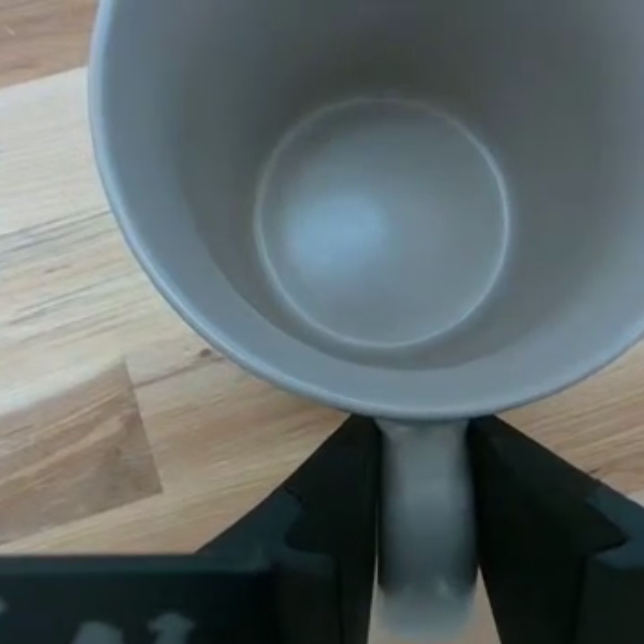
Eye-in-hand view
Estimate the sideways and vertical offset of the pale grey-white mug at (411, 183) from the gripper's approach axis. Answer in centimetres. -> right: 0.1 / up: 4.1
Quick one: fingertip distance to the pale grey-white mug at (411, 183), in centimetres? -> 6.6
